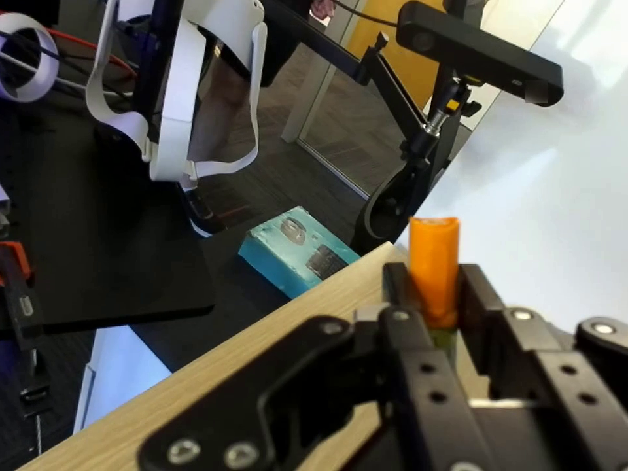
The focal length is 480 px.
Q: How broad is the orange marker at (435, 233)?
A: 1.6 cm.
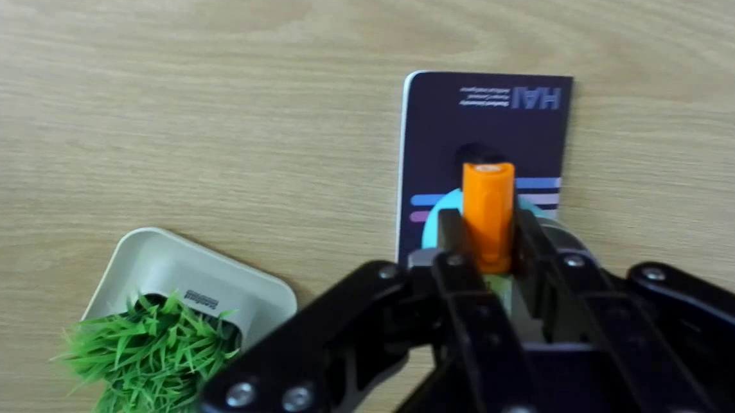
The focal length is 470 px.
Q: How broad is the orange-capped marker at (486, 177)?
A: 1.6 cm.
